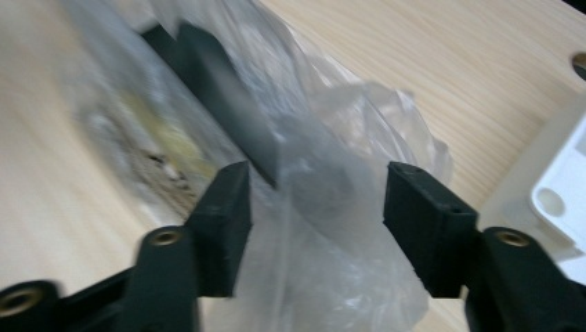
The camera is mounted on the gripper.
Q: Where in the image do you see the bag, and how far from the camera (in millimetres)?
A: (325, 201), 223 mm
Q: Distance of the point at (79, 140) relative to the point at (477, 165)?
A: 322 mm
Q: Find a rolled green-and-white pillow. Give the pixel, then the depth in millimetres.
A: Can't see any rolled green-and-white pillow
